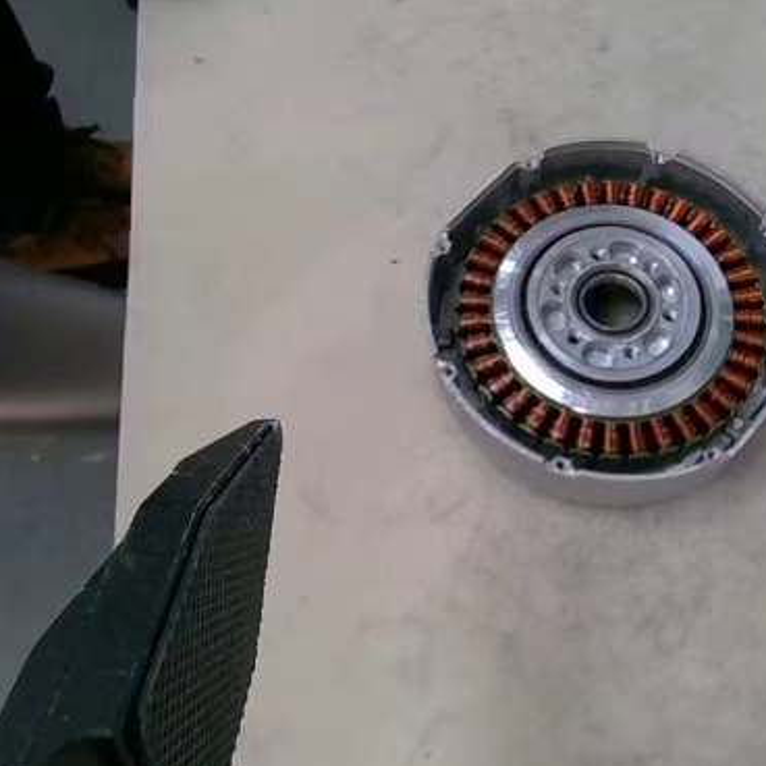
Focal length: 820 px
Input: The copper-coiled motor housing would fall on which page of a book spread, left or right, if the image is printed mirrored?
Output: Left
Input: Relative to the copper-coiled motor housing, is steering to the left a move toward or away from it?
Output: Away from
